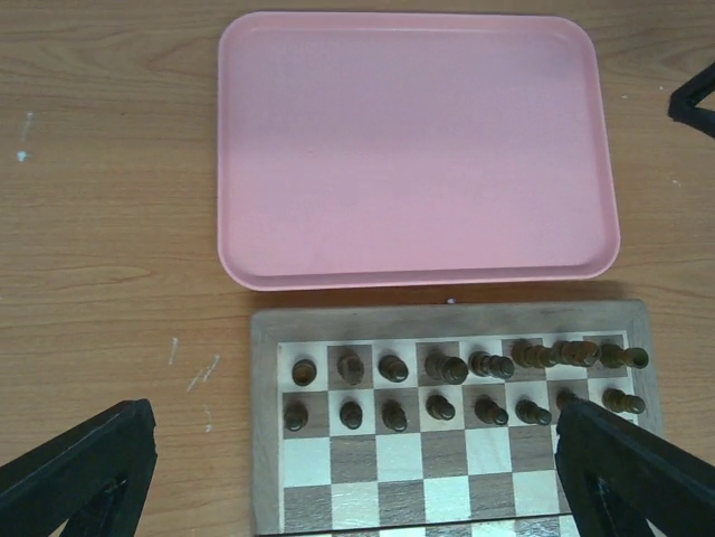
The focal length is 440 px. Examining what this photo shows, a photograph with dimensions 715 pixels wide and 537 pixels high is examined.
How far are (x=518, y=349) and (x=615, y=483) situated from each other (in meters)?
0.24

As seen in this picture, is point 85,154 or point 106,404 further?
point 85,154

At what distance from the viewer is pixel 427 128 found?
1.155 ft

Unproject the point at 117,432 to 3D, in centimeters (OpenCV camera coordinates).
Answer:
(-4.4, 3.0, 8.1)

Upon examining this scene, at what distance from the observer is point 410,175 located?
0.34m

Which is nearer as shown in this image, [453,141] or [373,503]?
[373,503]

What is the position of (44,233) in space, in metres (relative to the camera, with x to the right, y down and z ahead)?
(-0.227, -0.028, 0.317)

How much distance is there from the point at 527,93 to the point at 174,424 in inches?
14.91

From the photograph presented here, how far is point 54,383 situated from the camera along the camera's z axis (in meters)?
0.30

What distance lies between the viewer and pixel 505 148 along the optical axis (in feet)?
1.17

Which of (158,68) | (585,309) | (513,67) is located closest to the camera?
(585,309)

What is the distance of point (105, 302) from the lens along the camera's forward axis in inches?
12.36

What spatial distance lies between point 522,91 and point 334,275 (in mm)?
222

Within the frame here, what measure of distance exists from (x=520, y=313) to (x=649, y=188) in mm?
170

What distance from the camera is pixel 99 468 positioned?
0.248ft

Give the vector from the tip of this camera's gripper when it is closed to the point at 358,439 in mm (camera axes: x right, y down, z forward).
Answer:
(2, 77, 195)

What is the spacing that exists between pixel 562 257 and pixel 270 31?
0.971 feet

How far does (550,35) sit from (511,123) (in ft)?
0.30

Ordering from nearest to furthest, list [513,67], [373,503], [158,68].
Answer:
[373,503], [158,68], [513,67]

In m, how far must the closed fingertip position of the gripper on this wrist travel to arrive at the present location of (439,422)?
0.22

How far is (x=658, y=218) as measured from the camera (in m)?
0.36

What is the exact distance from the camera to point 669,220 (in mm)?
358

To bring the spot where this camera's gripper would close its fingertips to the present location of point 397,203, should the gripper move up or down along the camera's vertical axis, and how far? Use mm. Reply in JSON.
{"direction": "up", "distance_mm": 87}

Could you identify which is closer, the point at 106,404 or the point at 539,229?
the point at 106,404

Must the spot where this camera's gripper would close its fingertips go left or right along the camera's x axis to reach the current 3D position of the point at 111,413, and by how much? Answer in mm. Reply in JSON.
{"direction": "left", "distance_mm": 47}

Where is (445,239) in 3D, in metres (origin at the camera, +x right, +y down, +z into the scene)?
(0.071, -0.024, 0.339)

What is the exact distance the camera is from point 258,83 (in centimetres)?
34.5
